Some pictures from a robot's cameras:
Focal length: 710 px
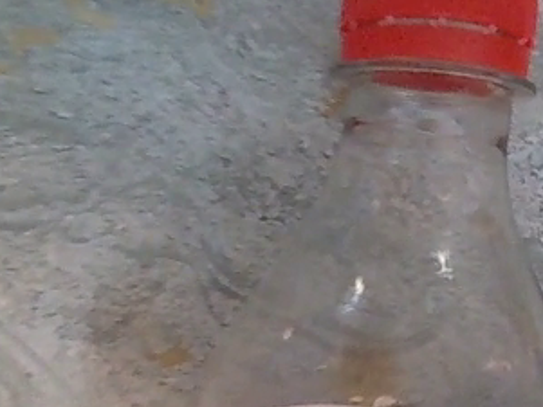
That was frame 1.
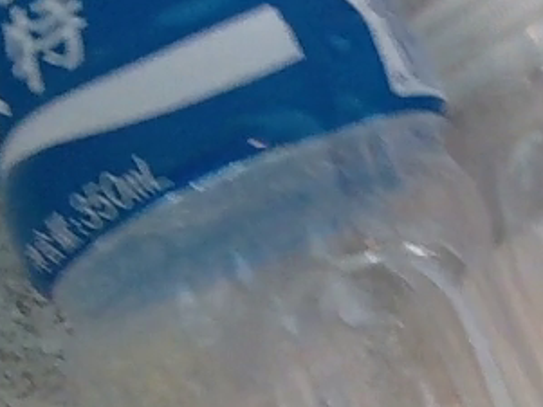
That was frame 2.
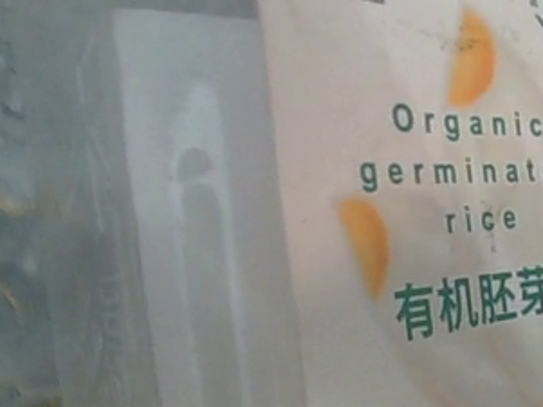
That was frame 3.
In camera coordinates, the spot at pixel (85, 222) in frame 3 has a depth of 5.3 inches.
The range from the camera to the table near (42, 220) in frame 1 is 5.8 inches.
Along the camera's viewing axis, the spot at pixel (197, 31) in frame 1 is 5.7 inches out.
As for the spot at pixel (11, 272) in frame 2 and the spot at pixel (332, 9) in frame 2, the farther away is the spot at pixel (11, 272) in frame 2.
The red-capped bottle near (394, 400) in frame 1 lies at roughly 3.8 inches from the camera.
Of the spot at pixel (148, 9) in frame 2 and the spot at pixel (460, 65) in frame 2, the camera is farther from the spot at pixel (460, 65) in frame 2.
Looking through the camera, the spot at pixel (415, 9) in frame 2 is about 6.7 inches away.
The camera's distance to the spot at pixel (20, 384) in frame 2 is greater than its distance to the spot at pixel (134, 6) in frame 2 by 1.6 inches.
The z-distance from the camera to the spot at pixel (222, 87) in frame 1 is 5.7 inches.
